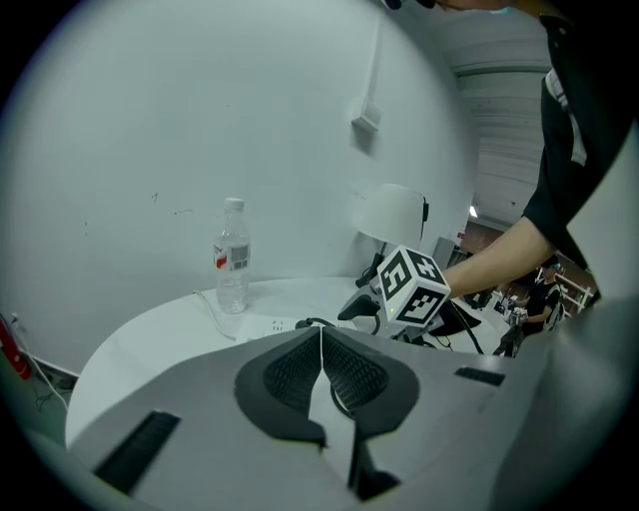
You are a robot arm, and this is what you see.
camera distance the surface at column 207, row 218 minus the surface at column 361, row 386 ... 24.1 cm.
range the surface at column 210, row 241 to the surface at column 232, row 267 ... 16.1 cm.
farther from camera (the surface at column 210, row 241 vs the bottle @ column 232, row 257) ... The surface at column 210, row 241.
more remote of the surface at column 306, row 233 and the surface at column 308, row 157 ... The surface at column 306, row 233.
farther item, the surface at column 232, row 267 vs the surface at column 182, row 231 ... The surface at column 182, row 231.
Euclidean distance the bottle @ column 232, row 257 to the surface at column 207, row 218 ... 17.1 cm.
